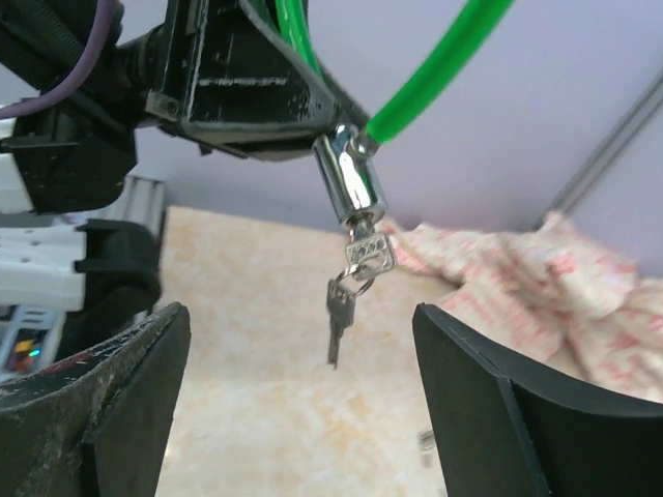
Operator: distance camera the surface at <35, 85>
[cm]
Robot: 26.4 centimetres or so.
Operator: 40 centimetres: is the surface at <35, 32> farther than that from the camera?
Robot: No.
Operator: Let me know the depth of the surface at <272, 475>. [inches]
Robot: Estimated at 17.1 inches.
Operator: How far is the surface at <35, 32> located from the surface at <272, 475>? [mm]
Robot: It comes to 408 millimetres.
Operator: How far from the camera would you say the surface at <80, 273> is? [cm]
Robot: Around 35.7 centimetres.
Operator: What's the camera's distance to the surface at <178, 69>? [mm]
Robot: It's 220 millimetres away.
